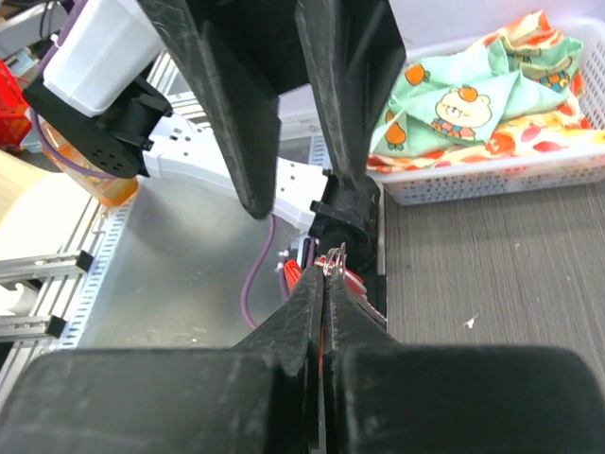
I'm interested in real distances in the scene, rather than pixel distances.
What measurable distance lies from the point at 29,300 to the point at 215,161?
50.1 cm

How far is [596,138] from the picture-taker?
1.501 ft

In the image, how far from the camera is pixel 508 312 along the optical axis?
45.8 cm

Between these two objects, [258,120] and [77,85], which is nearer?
[258,120]

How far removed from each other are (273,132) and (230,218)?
0.514 m

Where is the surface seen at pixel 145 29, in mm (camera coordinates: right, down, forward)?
(-117, -148, 315)

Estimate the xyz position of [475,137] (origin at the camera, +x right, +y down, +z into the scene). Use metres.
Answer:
(0.224, -0.115, 0.513)

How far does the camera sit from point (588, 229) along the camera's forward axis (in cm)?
47.9

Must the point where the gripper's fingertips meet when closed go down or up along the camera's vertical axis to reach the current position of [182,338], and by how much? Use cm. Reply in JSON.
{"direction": "down", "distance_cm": 13.5}

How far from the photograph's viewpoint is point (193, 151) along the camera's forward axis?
442 mm

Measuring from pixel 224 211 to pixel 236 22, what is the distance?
1.761 ft

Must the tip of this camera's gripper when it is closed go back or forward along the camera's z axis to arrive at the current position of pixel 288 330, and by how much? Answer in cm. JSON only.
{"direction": "back", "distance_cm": 5.9}

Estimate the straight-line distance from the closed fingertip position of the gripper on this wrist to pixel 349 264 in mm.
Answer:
363

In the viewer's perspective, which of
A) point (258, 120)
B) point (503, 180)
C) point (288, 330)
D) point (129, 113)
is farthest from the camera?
point (503, 180)

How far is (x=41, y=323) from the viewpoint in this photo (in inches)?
25.27

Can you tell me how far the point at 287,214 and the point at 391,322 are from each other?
187mm

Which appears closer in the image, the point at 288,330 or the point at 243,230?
the point at 288,330

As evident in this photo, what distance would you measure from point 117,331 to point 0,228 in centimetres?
119.9

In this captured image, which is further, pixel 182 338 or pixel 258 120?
pixel 182 338

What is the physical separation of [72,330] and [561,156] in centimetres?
71.9

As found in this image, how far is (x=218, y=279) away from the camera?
0.617 m

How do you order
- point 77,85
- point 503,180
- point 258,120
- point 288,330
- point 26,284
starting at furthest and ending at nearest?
point 26,284
point 503,180
point 77,85
point 258,120
point 288,330

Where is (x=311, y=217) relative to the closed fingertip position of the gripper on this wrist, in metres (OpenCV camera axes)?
(0.003, -0.031, 0.293)

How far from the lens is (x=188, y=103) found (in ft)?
2.532

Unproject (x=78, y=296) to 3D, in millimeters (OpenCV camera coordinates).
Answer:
(-363, 113, 688)

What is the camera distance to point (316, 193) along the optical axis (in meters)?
0.448

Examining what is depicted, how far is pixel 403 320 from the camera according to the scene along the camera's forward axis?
49.4 cm
